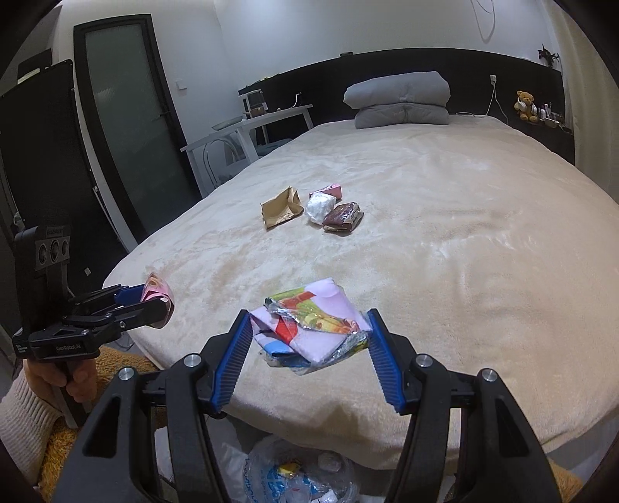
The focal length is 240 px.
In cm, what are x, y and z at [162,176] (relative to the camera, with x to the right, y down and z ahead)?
(-100.3, -56.2, 137.2)

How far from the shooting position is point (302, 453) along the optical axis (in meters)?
0.454

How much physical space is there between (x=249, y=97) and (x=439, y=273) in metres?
1.882

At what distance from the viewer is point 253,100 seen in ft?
5.015

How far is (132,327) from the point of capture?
0.449 ft

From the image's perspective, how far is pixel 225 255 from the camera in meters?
0.388

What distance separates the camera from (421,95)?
104.9 centimetres

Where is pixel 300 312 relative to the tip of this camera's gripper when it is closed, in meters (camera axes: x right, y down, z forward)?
(-0.004, -0.012, -0.027)

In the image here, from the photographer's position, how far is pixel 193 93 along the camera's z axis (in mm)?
1432

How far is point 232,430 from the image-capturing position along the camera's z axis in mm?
567

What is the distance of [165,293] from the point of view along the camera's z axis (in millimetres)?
166

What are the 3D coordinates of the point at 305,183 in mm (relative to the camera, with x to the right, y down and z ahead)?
(-1, -185, 587)

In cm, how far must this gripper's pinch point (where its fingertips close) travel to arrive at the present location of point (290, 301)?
2.8

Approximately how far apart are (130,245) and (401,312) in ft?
4.863

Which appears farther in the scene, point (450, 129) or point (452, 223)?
point (450, 129)

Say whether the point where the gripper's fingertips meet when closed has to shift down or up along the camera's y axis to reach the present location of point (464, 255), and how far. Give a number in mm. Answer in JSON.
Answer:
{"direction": "up", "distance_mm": 37}

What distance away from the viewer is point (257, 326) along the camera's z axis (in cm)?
10.9

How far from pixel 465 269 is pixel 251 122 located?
1.295 m

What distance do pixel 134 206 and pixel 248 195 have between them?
3.605 ft

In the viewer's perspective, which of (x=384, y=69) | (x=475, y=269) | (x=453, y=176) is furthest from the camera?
(x=384, y=69)

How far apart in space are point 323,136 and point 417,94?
65.6cm

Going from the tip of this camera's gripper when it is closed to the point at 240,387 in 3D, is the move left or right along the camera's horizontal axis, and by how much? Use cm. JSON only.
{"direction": "left", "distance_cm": 7.4}

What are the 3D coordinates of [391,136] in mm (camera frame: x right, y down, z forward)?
(375, -527, 901)

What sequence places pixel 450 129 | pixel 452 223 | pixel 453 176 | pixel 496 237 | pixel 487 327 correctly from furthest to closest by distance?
pixel 450 129, pixel 453 176, pixel 452 223, pixel 496 237, pixel 487 327

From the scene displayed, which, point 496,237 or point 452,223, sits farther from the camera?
point 452,223

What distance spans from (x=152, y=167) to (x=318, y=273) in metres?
1.580

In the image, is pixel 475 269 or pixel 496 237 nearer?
pixel 475 269
